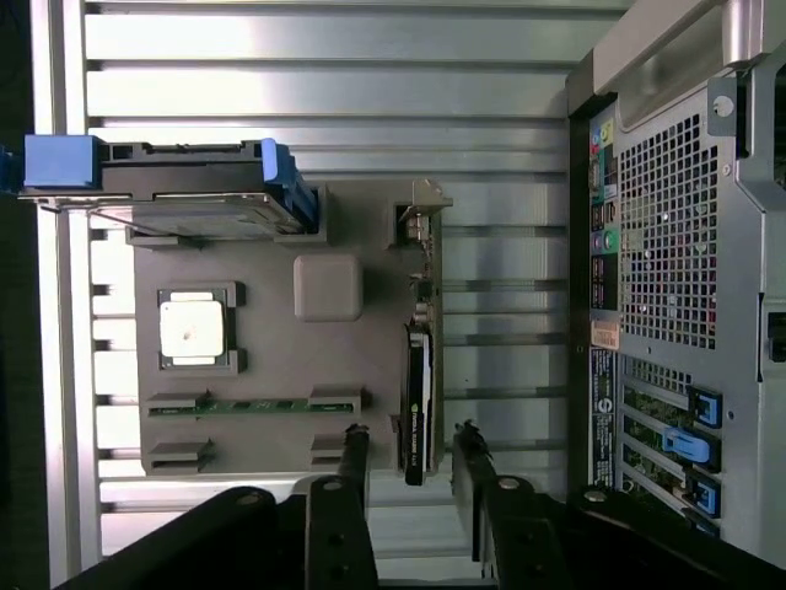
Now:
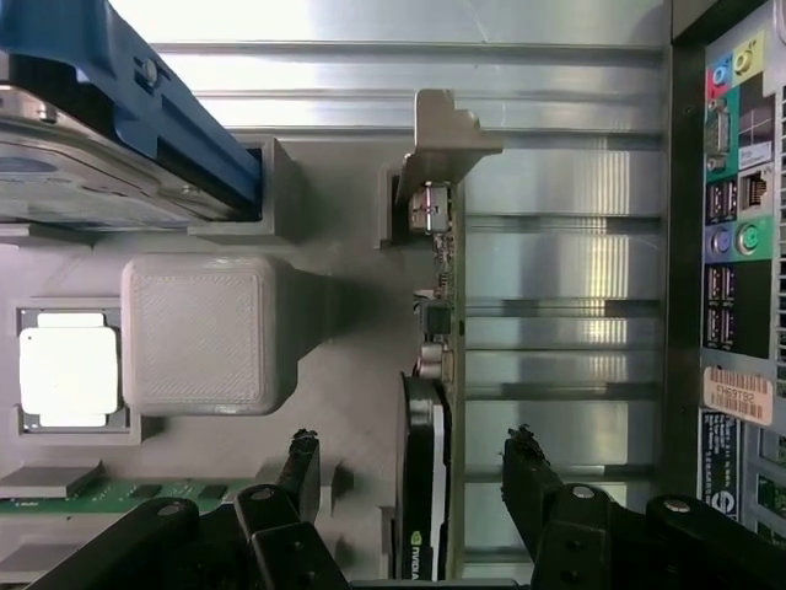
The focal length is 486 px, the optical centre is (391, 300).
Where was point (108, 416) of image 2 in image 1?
[216, 357]
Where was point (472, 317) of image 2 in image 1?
[446, 292]
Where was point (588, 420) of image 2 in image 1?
[523, 358]
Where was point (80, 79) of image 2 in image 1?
[283, 187]
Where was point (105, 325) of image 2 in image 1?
[213, 299]
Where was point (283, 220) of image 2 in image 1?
[329, 232]
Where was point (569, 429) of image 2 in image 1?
[510, 364]
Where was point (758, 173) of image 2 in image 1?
[612, 202]
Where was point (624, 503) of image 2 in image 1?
[547, 411]
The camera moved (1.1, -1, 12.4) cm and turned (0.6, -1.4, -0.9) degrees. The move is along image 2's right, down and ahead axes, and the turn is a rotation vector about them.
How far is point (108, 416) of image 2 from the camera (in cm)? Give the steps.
In image 1: (216, 357)
Lens distortion: small
Corrected for the turn = (216, 357) rotated by (-0.6, 1.4, 0.9) degrees = (228, 359)
Shift in x = 228 - 108 = 120 px
Pixels from centre = 228 - 391 = -163 px
Depth = (focal length · move right - pixels from centre · move ahead) / shift = (486 · 1.1 - (-163) · 12.4) / 120 = (534.6 - (-2021.2)) / 120 = 2555.8 / 120 = 21.3 cm
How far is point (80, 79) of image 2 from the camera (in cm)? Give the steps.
In image 1: (283, 187)
Lens distortion: small
Corrected for the turn = (283, 187) rotated by (-0.6, 1.4, 0.9) degrees = (297, 191)
Shift in x = 297 - 80 = 217 px
Pixels from centre = 297 - 391 = -94 px
Depth = (focal length · move right - pixels from centre · move ahead) / shift = (486 · 1.1 - (-94) · 12.4) / 217 = (534.6 - (-1165.6)) / 217 = 1700.2 / 217 = 7.8 cm
